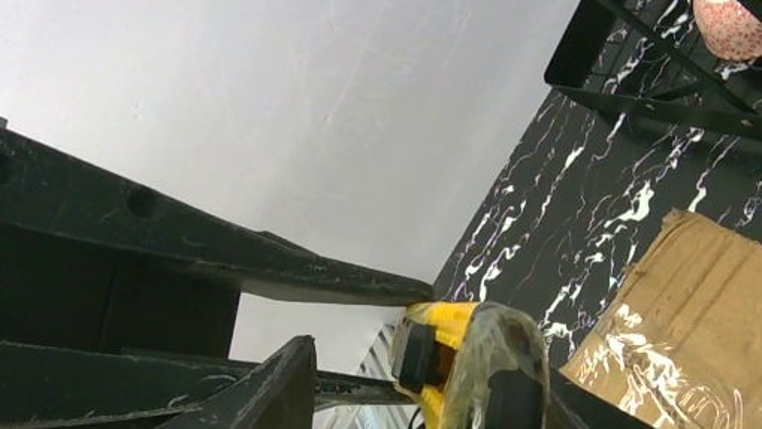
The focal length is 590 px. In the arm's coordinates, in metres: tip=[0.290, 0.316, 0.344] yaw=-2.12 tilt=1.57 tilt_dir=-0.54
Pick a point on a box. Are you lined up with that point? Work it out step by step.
Box: pixel (729, 346)
Spot straight below the gripper: below the picture
Gap right in the picture ≈ 0.015 m
Gap up in the picture ≈ 0.046 m
Picture right, in the arm's axes = (cos(yaw), sin(yaw)) = (cos(-2.12), sin(-2.12)) = (-0.522, -0.853)
Picture up, in the arm's axes = (-sin(yaw), cos(yaw)) = (0.853, -0.522)
Move = gap right × picture right + gap up × picture up = 0.015 × (-0.522, -0.853) + 0.046 × (0.853, -0.522) = (0.031, -0.037) m
New position = tip + move = (0.290, 0.316) + (0.031, -0.037) = (0.321, 0.279) m
Distance to move = √(0.031² + (-0.037)²) = 0.048 m
Lined up (within 0.02 m)? 0.048 ≥ 0.02, so no
